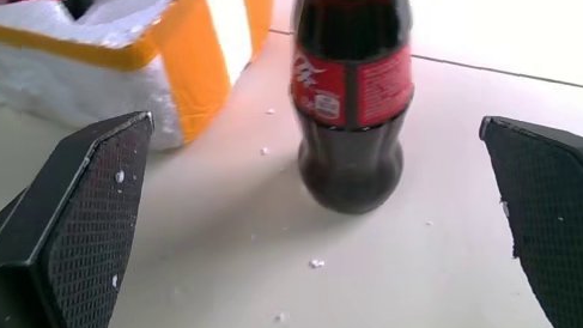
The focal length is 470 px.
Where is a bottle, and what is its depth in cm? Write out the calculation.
Pixel: (351, 72)
Edges: (297, 25), (411, 25)
Size in the image = 411 - 297 = 114 px
Physical size ≈ 4.4 cm
Depth = focal length · physical size / size in the image = 470 · 4.4 / 114 = 18.1 cm
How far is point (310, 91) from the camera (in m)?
0.20
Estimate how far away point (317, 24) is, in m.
0.18
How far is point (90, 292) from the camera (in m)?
0.07
